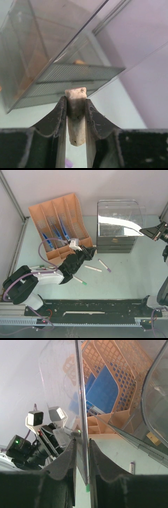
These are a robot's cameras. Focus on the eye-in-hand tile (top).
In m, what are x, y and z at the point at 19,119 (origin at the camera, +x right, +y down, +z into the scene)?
(-0.129, 0.071, 0.294)

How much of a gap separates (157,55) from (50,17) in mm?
500

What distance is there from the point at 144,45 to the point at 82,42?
1.210 feet

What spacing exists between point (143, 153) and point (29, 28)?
236mm

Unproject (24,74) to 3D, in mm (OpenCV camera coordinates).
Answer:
(-92, -15, 232)

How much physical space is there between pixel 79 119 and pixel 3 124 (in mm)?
198

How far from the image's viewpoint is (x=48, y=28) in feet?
1.224

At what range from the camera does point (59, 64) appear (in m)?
0.221

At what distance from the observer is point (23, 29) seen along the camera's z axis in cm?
23.6

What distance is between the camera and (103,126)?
82mm

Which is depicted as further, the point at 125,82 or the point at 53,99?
the point at 125,82

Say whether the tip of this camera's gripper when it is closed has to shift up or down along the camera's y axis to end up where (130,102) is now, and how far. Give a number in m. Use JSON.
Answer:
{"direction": "down", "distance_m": 0.062}

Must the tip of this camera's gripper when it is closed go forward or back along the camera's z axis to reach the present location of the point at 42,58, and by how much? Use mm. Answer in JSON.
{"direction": "forward", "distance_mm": 53}

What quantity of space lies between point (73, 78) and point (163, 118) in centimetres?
53.3

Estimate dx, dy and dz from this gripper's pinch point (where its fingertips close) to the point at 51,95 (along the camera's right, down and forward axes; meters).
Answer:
(-0.063, 0.006, 0.167)

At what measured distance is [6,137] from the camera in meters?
0.033

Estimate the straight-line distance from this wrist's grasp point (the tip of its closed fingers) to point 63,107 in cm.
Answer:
3.5

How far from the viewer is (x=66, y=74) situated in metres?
0.257

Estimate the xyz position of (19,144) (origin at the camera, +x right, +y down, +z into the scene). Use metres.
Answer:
(-0.014, 0.013, 0.032)

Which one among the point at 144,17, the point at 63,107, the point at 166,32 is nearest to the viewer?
the point at 63,107

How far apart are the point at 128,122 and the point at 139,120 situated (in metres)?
0.098

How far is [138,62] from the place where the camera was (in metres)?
0.706

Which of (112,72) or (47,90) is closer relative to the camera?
(47,90)

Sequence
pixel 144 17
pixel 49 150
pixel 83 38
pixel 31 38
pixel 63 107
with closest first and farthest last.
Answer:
1. pixel 49 150
2. pixel 63 107
3. pixel 31 38
4. pixel 83 38
5. pixel 144 17

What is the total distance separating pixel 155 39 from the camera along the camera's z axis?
0.659m

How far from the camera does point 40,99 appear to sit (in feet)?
1.018
